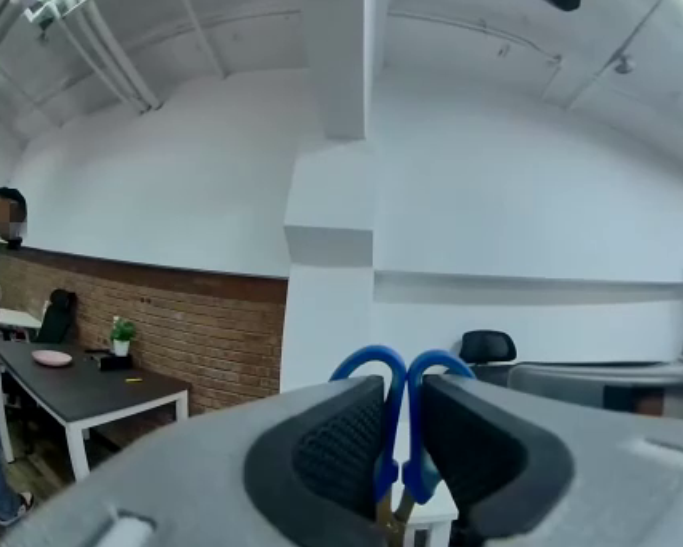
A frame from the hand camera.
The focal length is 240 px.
| depth to pixel <261, 226> (cm) | 134 |
| nearer to lens (pixel <423, 66> / pixel <295, 171>) | pixel <295, 171> |
| pixel <499, 339> camera distance (cm) | 108 |
